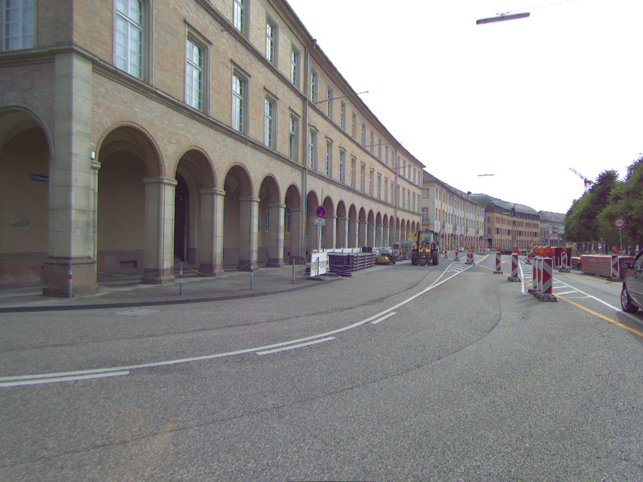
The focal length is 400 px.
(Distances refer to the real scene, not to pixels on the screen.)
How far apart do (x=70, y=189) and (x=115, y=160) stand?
585 centimetres

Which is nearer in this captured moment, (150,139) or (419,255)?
(150,139)

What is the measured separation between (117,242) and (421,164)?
56.1 m

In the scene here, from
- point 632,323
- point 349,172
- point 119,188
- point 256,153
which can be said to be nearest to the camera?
point 632,323

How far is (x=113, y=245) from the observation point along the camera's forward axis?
15.3 meters

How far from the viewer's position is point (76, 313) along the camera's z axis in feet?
27.1

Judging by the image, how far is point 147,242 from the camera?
13233mm

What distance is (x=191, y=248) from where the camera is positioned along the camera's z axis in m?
19.9

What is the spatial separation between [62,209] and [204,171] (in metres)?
6.53

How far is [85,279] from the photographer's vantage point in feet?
33.9

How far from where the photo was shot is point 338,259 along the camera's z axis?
20.7 metres

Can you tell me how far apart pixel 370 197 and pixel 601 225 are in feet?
106

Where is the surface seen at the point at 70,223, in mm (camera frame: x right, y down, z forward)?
(-6266, -426, 10059)

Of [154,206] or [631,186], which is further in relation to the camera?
[631,186]

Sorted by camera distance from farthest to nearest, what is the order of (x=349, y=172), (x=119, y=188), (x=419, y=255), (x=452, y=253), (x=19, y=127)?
(x=452, y=253) > (x=349, y=172) > (x=419, y=255) > (x=119, y=188) > (x=19, y=127)

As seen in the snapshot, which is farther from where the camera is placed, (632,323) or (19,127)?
(19,127)

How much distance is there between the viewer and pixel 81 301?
9193mm

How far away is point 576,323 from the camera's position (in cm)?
756

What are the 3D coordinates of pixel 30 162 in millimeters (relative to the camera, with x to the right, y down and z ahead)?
(-8862, -2296, 12351)

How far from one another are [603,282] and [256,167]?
15.8 meters

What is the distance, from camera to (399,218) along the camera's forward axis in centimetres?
5575

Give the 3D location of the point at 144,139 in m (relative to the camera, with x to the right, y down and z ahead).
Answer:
(-5.60, -3.10, 12.70)

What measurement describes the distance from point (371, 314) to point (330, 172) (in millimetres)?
22407
